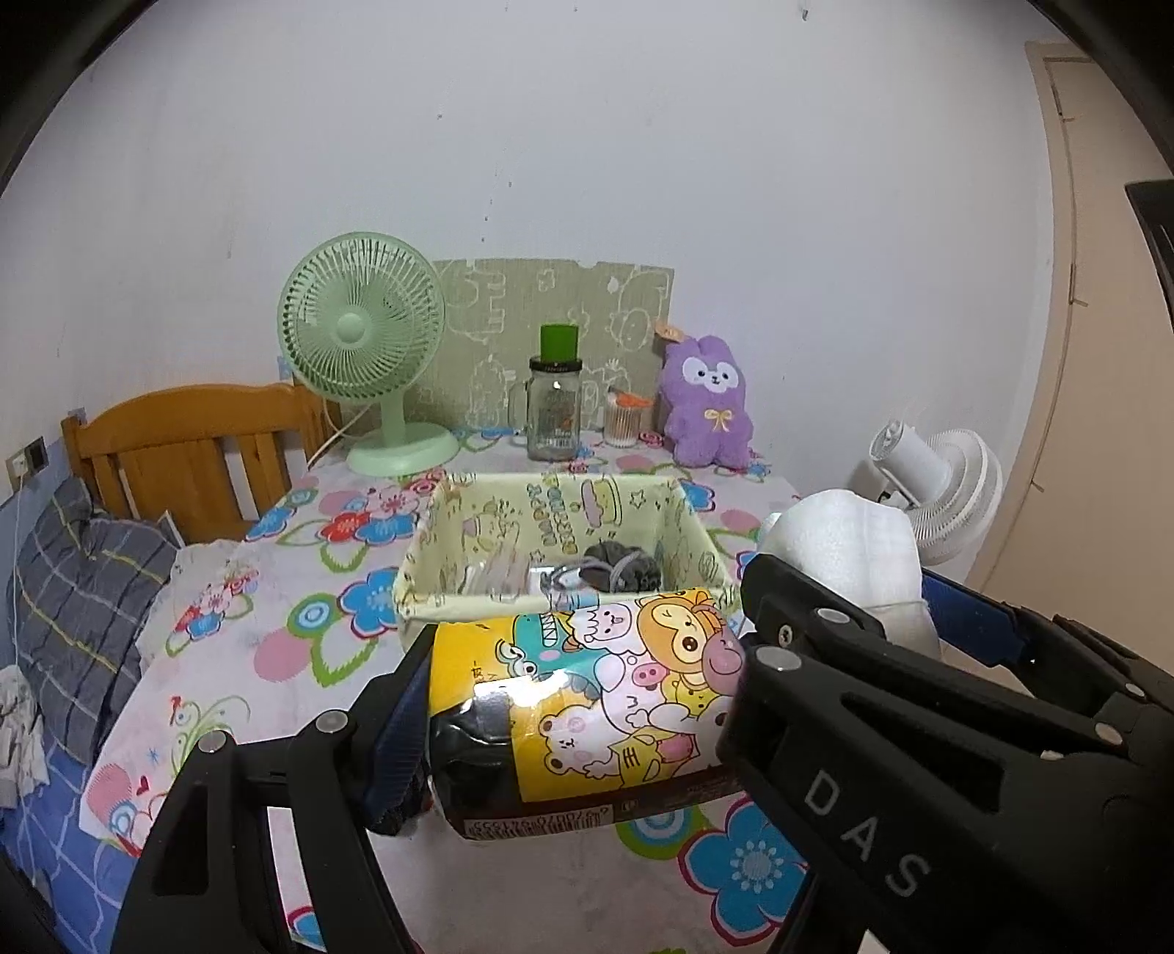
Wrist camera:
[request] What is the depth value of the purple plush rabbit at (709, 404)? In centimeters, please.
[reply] 63.1 cm
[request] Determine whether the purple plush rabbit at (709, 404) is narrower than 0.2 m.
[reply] yep
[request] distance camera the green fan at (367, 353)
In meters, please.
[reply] 0.453 m
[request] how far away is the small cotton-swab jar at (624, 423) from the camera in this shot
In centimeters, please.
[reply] 68.2 cm
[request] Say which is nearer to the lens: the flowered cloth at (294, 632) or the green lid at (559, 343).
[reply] the flowered cloth
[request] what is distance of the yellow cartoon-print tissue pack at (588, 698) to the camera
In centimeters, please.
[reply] 9.0 cm
